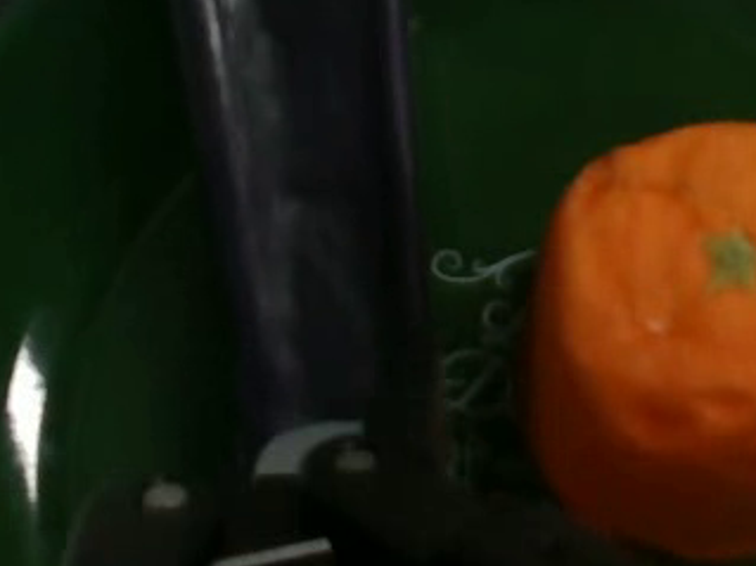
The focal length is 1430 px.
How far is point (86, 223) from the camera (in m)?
0.250
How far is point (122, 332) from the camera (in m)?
0.247
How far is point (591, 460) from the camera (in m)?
0.204
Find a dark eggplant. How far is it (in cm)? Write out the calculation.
Location: (287, 98)
Edge pixels: (187, 81), (403, 47)
Apparent span = √((403 - 187)² + (81 - 47)²) = 219 px
Real span ≈ 3.3 cm
Distance = focal length · real span / apparent span = 1430 · 3.3 / 219 = 21.5 cm
